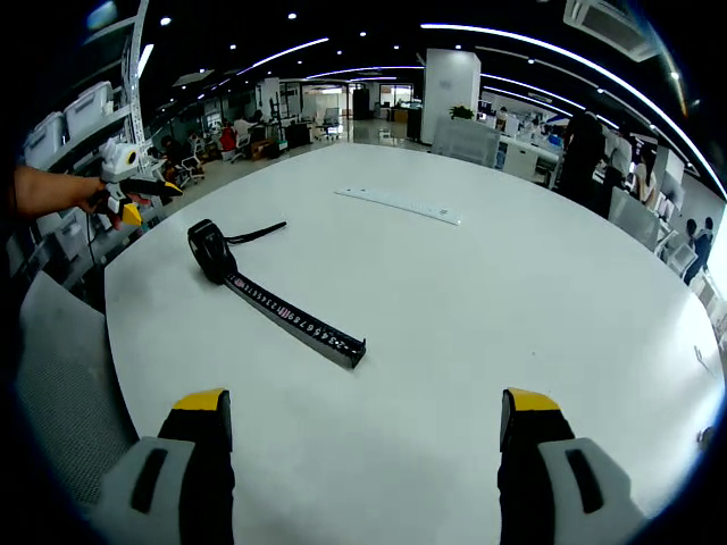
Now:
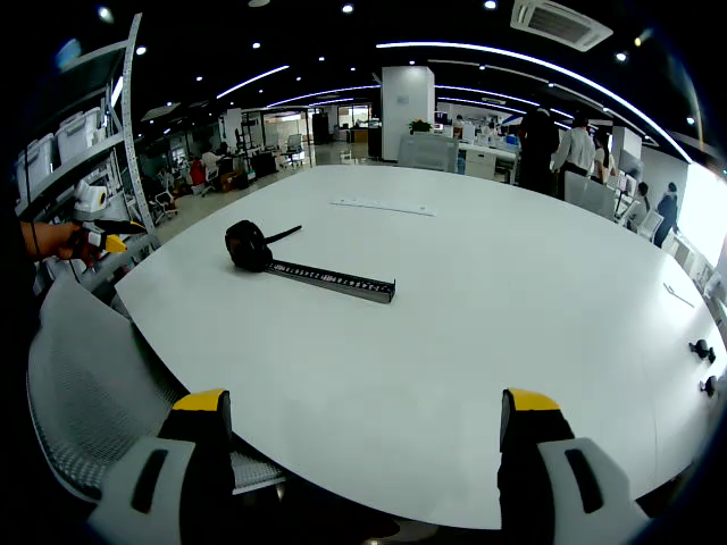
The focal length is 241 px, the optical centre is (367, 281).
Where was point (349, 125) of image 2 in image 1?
[390, 104]
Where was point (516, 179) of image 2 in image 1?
[556, 183]
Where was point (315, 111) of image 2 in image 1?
[356, 87]
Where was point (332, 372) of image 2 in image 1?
[255, 452]
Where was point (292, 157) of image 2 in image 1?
[328, 130]
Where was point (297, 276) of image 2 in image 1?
[253, 301]
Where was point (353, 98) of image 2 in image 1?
[396, 77]
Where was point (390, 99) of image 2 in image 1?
[433, 82]
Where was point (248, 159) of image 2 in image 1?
[281, 129]
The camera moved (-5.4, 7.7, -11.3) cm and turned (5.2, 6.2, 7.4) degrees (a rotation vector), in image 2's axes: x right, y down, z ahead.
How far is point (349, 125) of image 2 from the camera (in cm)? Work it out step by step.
Same point in image 1: (390, 104)
Lens distortion: too large to triangulate
Depth by eye ≈ 527.4 cm
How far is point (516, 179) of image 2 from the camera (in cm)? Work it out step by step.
Same point in image 1: (556, 183)
Lens distortion: too large to triangulate
Depth by eye ≈ 235.1 cm
